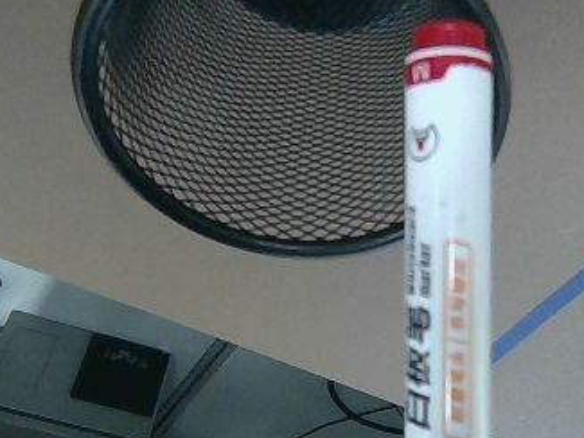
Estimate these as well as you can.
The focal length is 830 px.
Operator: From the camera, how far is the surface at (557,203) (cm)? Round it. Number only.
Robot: 33
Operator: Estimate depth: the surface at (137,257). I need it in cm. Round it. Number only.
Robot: 37
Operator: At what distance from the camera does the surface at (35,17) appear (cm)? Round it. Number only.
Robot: 30
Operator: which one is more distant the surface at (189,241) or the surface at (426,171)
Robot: surface at (189,241)
